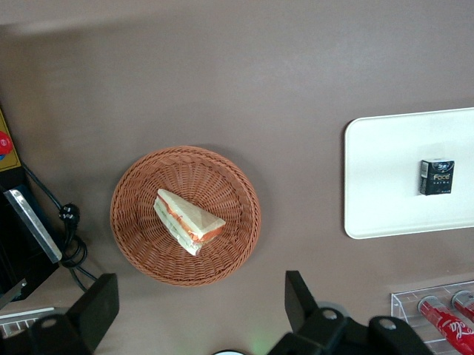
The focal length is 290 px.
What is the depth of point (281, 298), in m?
0.679
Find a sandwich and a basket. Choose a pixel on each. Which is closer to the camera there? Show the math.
Sandwich: pixel (191, 225), depth: about 50.4 cm
Basket: pixel (195, 173), depth: about 57.7 cm
Depths: 50.4 < 57.7
Closer to the camera: sandwich
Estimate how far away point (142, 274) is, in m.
0.648
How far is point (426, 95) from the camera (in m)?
0.575
